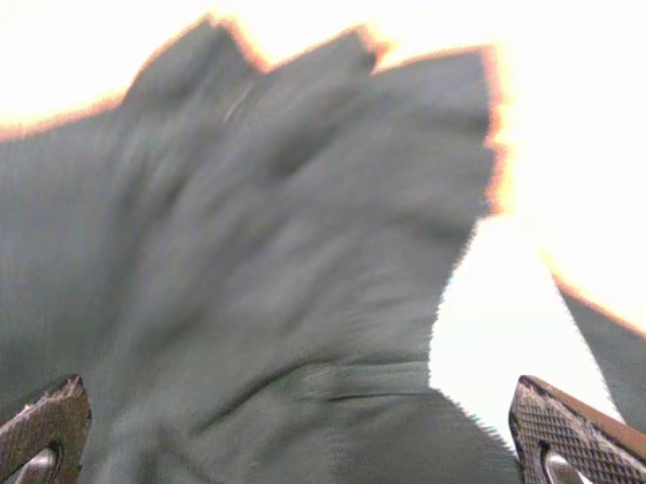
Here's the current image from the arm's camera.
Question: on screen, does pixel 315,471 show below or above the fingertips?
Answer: below

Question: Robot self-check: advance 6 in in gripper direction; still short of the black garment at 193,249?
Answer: no

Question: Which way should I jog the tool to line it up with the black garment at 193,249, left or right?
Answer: left

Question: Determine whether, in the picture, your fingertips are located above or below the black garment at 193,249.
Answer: below

